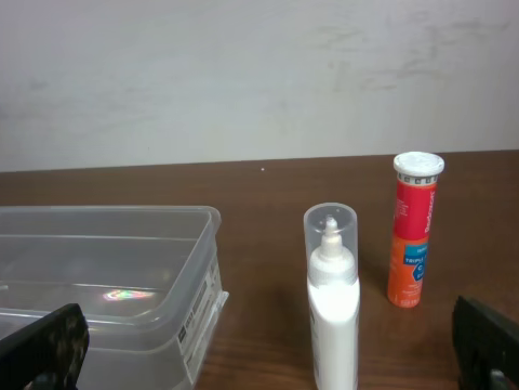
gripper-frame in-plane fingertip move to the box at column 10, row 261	left 28.1 cm; down 16.4 cm
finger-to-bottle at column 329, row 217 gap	12.0 cm
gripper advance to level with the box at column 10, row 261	25.4 cm
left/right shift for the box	left 28.1 cm
